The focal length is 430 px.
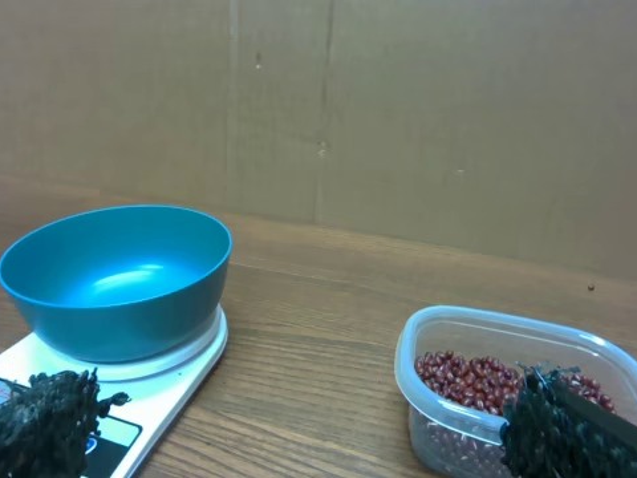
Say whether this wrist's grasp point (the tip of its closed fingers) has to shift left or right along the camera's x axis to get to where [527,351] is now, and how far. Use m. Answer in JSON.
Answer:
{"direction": "right", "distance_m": 0.163}

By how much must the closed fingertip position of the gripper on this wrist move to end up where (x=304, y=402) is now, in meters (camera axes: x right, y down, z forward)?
(-0.009, 0.094, 0.243)

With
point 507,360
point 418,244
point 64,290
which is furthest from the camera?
point 418,244

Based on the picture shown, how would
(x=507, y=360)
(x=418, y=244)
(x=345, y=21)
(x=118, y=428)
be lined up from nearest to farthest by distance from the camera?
(x=118, y=428), (x=507, y=360), (x=345, y=21), (x=418, y=244)

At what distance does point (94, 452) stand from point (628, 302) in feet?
1.879

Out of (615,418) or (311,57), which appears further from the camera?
(311,57)

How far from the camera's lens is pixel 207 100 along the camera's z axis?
631 millimetres

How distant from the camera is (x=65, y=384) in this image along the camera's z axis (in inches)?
3.20

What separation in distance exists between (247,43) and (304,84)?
0.097 meters

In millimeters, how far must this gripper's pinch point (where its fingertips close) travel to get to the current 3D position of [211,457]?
234

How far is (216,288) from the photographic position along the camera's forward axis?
32.6 cm

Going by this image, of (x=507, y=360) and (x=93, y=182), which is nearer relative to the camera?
(x=507, y=360)

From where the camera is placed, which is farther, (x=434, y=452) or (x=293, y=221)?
(x=293, y=221)

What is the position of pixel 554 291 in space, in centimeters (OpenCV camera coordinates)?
(28.6, 6.4, 52.8)

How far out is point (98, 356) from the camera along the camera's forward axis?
288mm

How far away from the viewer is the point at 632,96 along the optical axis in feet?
1.628

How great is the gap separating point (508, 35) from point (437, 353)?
1.280 ft

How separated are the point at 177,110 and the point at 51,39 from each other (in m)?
0.237

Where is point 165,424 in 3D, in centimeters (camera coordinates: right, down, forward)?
(-10.5, 12.7, 29.2)

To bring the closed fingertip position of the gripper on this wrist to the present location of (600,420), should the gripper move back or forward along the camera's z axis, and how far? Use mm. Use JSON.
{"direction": "back", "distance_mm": 23}

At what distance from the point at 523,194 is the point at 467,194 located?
69 mm

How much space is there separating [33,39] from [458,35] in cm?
64.4

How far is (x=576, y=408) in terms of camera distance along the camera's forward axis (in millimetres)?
76

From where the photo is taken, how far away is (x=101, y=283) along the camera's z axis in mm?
390

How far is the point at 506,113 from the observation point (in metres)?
0.537

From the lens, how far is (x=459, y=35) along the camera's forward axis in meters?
0.518

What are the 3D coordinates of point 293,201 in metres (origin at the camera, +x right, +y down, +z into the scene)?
(-0.038, -0.057, 0.655)
